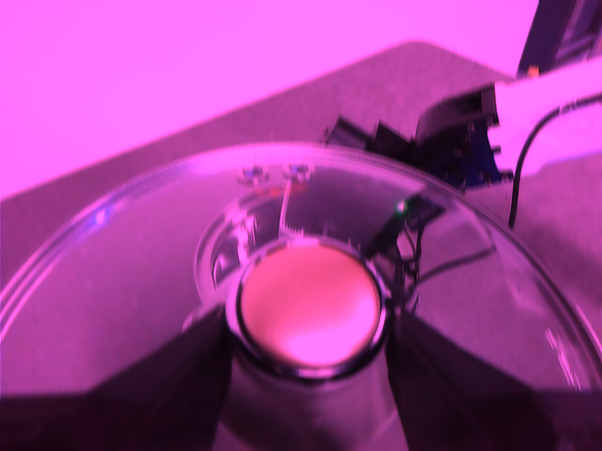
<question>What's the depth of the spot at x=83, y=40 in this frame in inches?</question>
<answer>Close to 25.7 inches.</answer>
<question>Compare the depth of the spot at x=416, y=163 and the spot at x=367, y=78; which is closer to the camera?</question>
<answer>That would be the spot at x=416, y=163.</answer>
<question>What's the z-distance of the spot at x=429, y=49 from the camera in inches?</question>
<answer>I'd estimate 44.7 inches.</answer>
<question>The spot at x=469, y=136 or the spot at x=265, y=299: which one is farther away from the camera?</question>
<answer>The spot at x=469, y=136, it's more distant.</answer>
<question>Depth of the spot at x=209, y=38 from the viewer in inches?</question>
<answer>30.6 inches from the camera.</answer>
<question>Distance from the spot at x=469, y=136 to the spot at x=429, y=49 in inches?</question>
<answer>Roughly 34.4 inches in a straight line.</answer>
